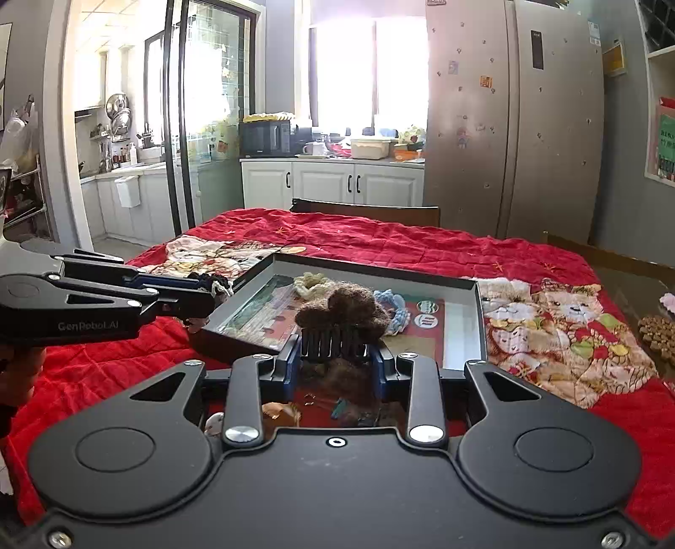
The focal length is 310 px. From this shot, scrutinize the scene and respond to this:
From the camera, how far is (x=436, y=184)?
1427 mm

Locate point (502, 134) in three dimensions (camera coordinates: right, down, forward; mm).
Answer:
(766, -602, 1209)

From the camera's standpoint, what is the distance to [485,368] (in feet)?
0.268

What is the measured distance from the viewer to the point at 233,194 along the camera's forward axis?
2.331 meters

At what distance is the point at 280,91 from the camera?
2.255m

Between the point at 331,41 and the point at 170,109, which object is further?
the point at 331,41

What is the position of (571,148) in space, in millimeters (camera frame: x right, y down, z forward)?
(1101, -547, 1085)

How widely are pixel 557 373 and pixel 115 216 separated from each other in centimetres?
372.6

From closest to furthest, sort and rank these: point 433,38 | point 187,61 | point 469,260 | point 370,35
point 469,260 → point 433,38 → point 187,61 → point 370,35

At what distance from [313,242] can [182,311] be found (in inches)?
18.42

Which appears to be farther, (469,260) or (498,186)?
(498,186)

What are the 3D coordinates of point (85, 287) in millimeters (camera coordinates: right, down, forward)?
(-134, 11, 129)

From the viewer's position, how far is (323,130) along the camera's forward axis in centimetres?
216.9

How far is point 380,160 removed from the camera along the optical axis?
1.928 metres

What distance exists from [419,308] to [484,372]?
33.6 centimetres

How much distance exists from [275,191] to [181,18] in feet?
4.743

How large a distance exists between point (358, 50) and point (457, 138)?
1.333 metres

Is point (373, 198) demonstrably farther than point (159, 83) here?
No

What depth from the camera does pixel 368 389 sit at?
11.6 centimetres

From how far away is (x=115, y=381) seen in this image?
270 millimetres

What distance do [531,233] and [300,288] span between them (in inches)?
52.83

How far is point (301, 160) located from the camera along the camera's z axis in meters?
2.013

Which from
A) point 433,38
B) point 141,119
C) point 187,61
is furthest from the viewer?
point 141,119
